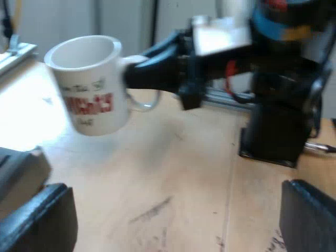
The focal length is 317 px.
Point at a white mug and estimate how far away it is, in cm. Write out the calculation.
Position in the image: (91, 86)
Endpoints: (85, 36), (124, 124)
Apparent span = sqrt((124 - 85)**2 + (124 - 36)**2) = 96 px
True span ~ 11.4 cm
Depth = focal length * true span / apparent span = 317 * 11.4 / 96 = 37.6 cm
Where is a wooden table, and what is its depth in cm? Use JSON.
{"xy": [173, 179], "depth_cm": 46.2}
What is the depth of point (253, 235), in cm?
40.1
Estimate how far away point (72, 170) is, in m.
0.455
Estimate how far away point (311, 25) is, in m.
0.291
